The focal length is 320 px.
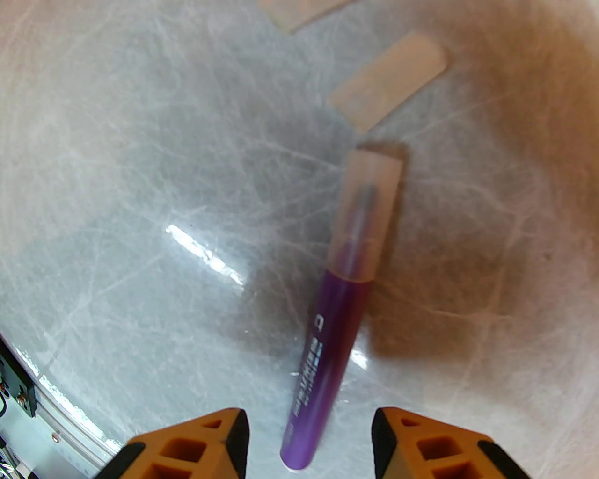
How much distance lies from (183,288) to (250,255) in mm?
30

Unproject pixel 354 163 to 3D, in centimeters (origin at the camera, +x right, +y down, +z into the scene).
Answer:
(1.5, -2.8, 8.9)

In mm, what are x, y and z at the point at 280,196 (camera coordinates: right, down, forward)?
(-7, -19, 97)

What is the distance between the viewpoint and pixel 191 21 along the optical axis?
0.081 meters

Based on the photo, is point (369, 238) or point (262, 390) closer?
point (369, 238)

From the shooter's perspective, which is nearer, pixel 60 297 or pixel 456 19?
pixel 456 19

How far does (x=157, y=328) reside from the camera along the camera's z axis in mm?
117

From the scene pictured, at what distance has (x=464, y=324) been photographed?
0.334 feet

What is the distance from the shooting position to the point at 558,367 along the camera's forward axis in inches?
4.04

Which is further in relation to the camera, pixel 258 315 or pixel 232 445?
pixel 258 315

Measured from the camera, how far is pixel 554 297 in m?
0.094

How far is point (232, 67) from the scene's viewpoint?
3.36 inches

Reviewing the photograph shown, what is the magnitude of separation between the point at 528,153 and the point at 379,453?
0.111 meters

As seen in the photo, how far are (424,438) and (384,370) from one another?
0.144ft

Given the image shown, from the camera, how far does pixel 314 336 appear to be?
100 mm

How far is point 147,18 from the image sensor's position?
8.0 cm

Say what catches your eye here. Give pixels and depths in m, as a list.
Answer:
- purple pen (337, 318): 0.095 m
- cap (367, 211): 0.088 m

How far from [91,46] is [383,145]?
13.1 centimetres
